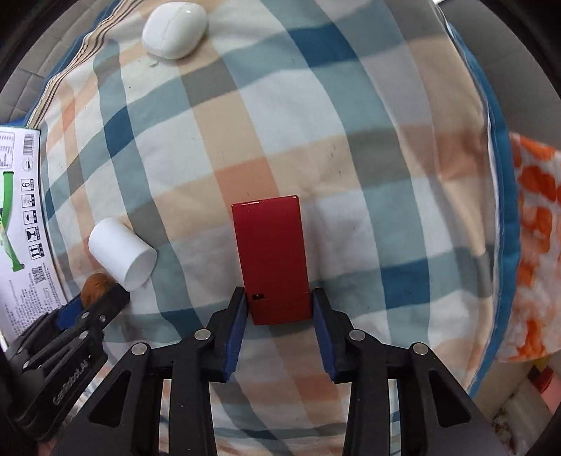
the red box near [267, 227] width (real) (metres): 0.031
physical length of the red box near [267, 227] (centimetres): 6.2
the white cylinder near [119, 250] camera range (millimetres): 101
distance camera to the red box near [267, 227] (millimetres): 97
